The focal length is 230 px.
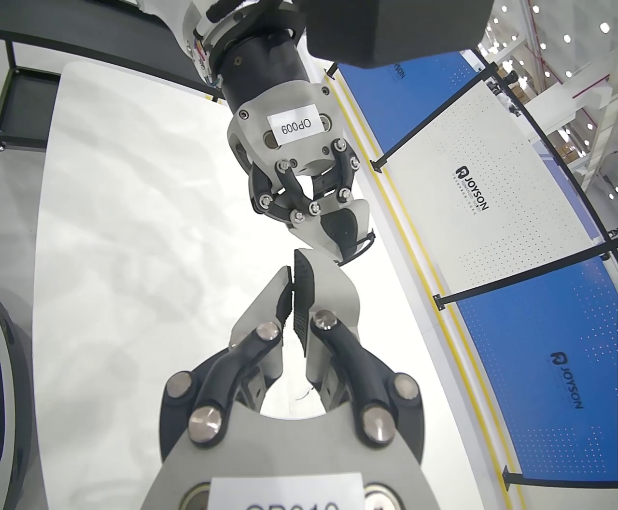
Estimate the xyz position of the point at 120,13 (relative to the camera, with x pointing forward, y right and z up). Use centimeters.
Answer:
(61.2, -51.6, 72.2)

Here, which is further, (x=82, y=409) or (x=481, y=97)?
(x=481, y=97)

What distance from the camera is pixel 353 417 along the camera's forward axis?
60 mm

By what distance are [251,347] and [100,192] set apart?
0.940ft

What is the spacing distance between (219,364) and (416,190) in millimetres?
1641

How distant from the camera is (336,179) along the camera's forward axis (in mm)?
168

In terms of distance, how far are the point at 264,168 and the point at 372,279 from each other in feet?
1.253

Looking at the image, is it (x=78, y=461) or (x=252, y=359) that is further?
(x=78, y=461)

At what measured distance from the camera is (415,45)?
67mm

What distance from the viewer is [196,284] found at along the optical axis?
27.1 cm

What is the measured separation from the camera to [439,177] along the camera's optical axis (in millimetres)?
1343

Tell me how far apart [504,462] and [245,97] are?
263.4 cm

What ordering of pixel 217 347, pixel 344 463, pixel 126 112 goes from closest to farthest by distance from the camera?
1. pixel 344 463
2. pixel 217 347
3. pixel 126 112

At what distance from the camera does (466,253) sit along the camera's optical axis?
1312 mm

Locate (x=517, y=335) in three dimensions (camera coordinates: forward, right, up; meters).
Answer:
(1.603, 1.600, -0.564)

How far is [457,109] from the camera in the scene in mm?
1229

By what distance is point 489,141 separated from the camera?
3.769ft

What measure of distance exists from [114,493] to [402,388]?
0.239 m

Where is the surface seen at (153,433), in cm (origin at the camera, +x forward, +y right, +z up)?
(19.5, -12.1, -14.8)

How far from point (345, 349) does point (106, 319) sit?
23.2 centimetres

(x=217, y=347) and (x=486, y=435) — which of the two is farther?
(x=486, y=435)

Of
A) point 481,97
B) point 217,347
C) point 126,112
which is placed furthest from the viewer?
point 481,97

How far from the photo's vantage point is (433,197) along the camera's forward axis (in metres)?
1.380
